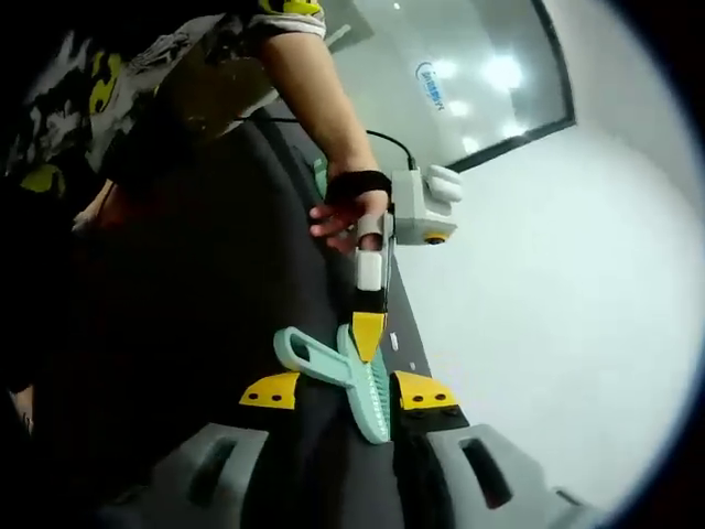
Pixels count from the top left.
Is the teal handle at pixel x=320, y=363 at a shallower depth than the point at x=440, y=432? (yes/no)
no

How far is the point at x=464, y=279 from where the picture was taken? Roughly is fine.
The point at x=464, y=279 sits about 72 centimetres away.

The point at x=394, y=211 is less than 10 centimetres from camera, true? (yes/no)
no

